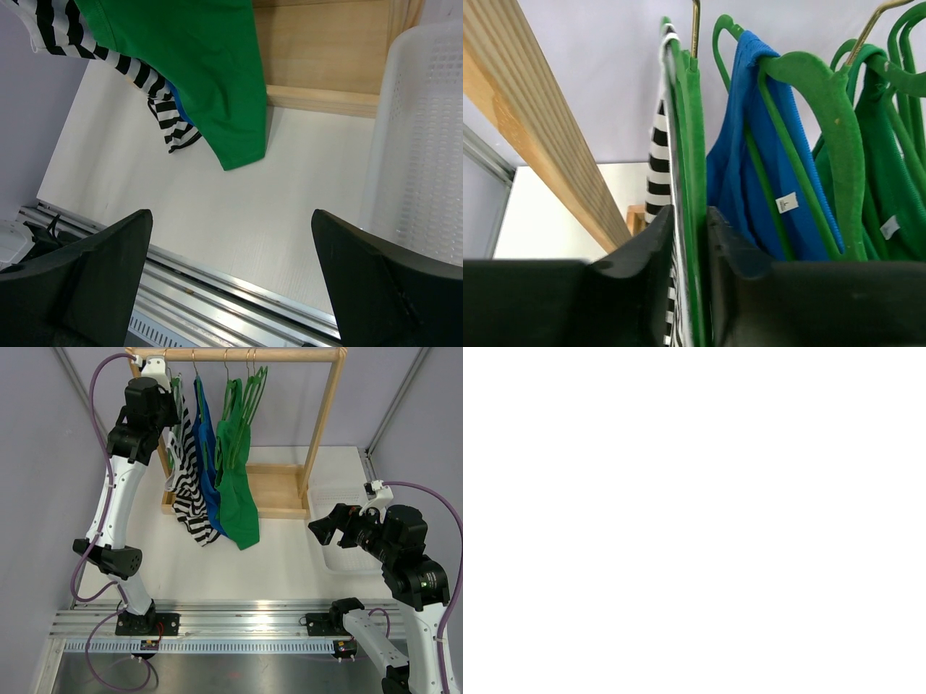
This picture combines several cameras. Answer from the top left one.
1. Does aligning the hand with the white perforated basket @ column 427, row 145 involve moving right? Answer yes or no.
Yes
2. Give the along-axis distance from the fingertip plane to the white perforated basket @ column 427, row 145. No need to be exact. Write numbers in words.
Twenty-one centimetres
